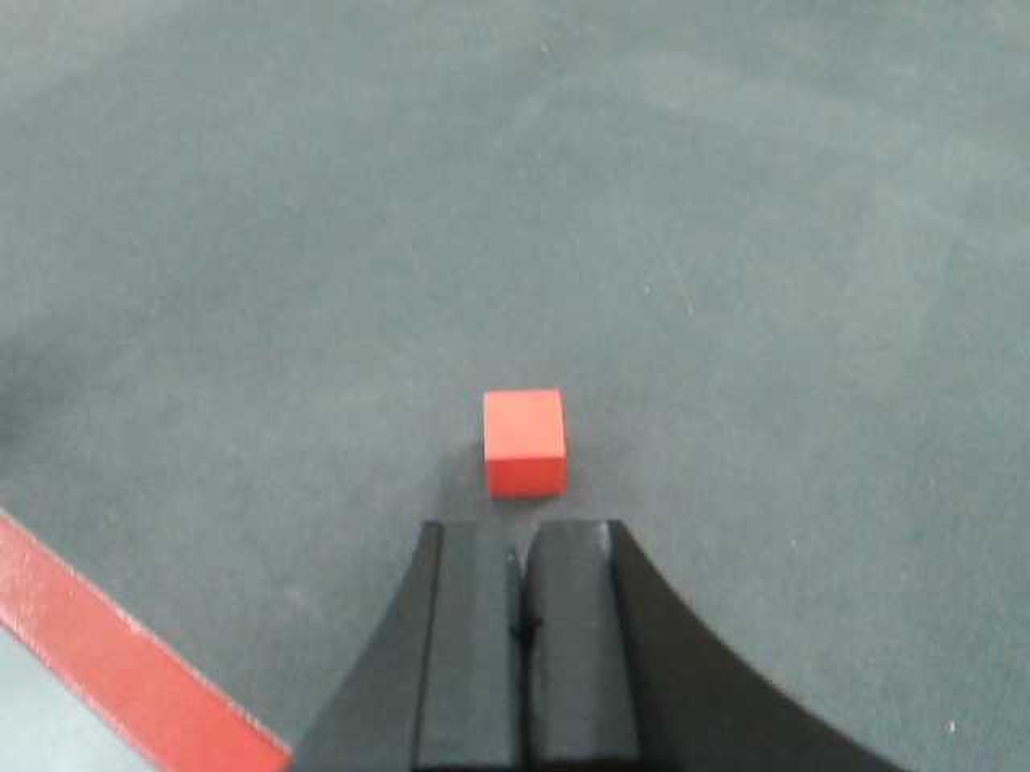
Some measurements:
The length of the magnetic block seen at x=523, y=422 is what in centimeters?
close to 4.8 cm
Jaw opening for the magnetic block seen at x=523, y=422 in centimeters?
3.4 cm or so.
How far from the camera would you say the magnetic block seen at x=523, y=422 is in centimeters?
Looks like 34.3 cm.
